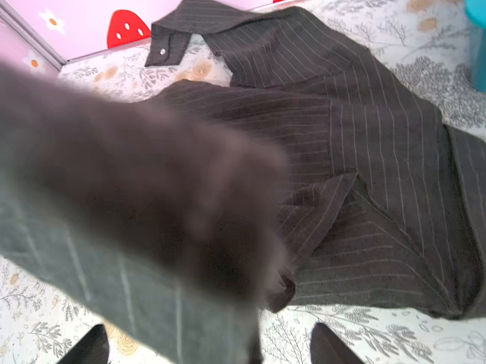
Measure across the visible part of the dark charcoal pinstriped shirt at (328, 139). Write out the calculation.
Physical size: about 44.1 cm
Edges: (254, 13), (432, 315)
Size in the image = sqrt((432 - 254)^2 + (315 - 13)^2) = 351 px
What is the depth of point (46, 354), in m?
0.371
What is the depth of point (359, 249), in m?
0.238
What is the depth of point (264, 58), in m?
0.390
